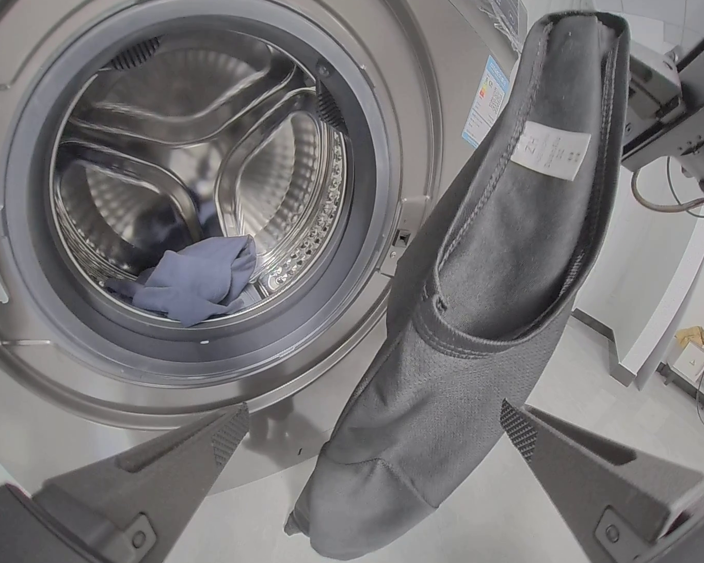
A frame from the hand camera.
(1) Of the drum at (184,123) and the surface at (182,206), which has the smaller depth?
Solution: The drum at (184,123), I think.
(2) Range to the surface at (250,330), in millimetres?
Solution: It's about 310 millimetres away.
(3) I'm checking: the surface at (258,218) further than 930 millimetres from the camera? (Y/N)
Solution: N
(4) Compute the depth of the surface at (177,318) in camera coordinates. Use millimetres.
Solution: The camera is 267 millimetres from the surface at (177,318).
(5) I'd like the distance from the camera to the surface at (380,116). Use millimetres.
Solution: Close to 207 millimetres.
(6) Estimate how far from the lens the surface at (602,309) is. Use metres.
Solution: Depth: 1.816 metres.
